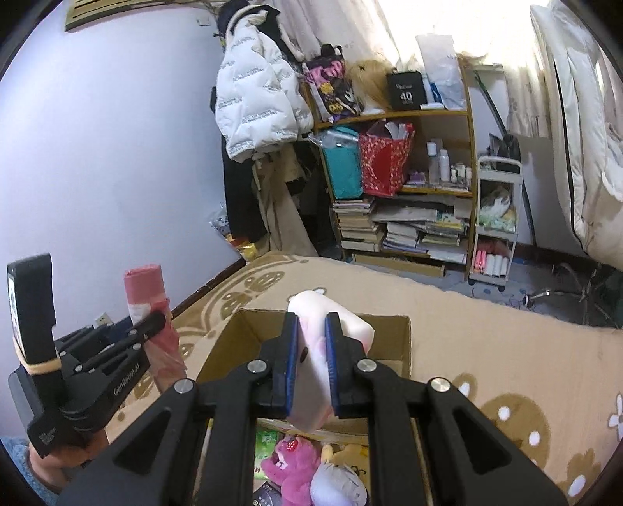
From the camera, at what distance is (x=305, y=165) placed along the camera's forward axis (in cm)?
121.8

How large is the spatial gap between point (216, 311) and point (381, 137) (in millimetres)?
833

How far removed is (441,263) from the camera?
106.2cm

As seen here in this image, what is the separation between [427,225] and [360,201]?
0.33 metres

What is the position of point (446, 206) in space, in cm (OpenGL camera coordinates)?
(62.6, 23.7, -95.7)

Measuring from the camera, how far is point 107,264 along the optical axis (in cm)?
91.3

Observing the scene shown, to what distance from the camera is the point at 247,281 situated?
0.65 metres

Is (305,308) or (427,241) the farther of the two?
(427,241)

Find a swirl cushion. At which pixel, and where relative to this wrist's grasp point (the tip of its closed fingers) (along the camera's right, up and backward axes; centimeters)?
(313,318), offset (0.1, 0.5, 0.6)

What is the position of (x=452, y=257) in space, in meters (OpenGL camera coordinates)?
(0.658, 0.005, -0.975)

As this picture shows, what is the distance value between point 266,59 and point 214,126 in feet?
1.94

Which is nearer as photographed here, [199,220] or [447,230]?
[447,230]

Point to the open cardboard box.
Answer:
(405, 343)

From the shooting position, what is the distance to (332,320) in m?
0.12

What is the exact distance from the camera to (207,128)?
3.844 feet

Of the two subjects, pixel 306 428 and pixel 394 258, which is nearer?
pixel 306 428

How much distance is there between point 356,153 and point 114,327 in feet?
3.26

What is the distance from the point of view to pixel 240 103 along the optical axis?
0.77 m

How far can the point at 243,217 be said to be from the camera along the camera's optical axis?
120.0 centimetres
